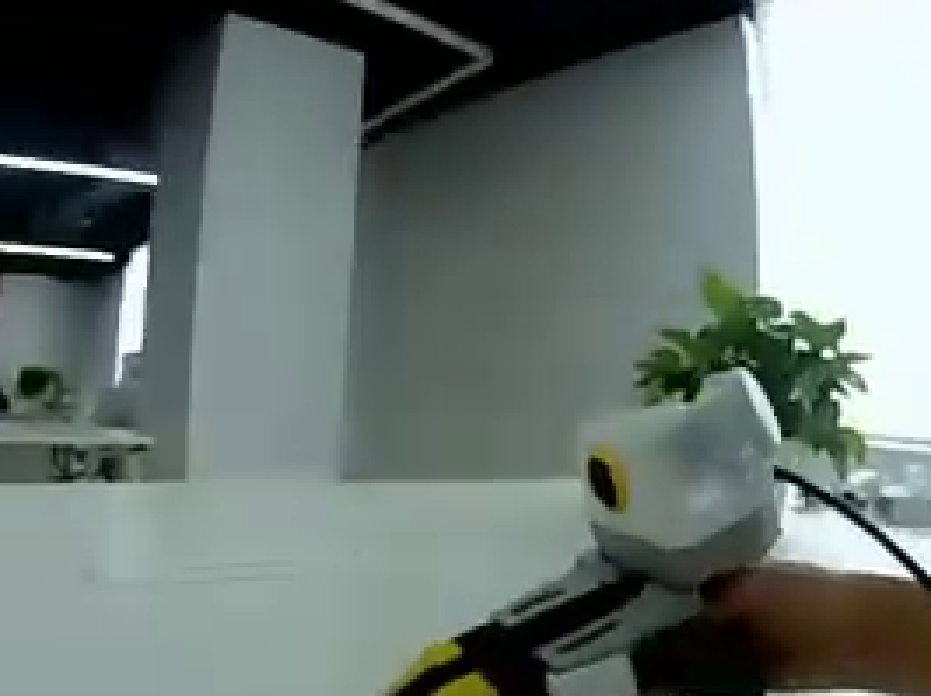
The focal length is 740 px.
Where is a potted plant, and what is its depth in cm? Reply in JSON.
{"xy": [796, 354], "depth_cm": 92.9}
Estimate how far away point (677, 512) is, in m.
0.263
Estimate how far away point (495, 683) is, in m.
0.270
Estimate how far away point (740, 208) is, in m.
2.303
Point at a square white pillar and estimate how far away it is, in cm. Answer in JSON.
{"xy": [260, 117], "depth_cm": 293.1}
